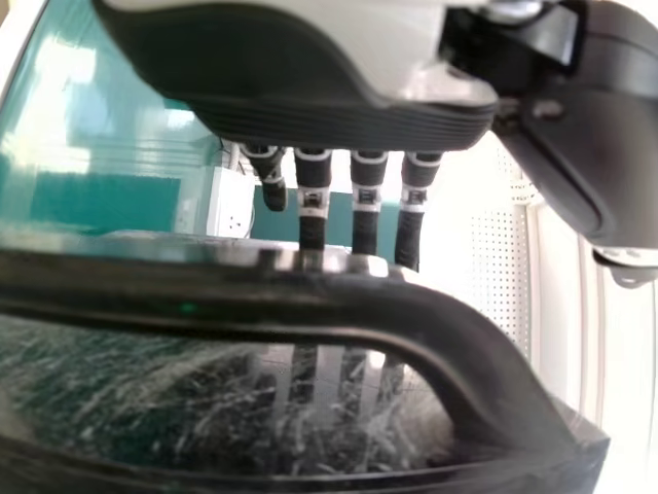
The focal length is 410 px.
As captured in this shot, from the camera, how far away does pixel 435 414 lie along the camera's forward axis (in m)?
0.056

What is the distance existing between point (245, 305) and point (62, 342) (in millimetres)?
54

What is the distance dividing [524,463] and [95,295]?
0.057m

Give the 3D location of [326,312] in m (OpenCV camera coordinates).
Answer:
(-0.001, 0.008, 0.040)

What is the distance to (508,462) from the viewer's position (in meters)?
0.046

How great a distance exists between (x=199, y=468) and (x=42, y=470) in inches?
0.77

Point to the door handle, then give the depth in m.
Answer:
(257, 298), 0.039 m

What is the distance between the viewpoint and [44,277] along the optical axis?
3.5 cm

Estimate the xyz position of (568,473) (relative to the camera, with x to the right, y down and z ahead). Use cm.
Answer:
(3.4, 3.5, 4.7)

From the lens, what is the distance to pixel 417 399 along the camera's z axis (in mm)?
61

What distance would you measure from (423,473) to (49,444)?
0.150 ft

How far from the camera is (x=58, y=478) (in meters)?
0.034

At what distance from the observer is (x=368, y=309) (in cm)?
4.1

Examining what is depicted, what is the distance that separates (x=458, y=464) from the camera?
45mm

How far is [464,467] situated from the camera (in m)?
0.044
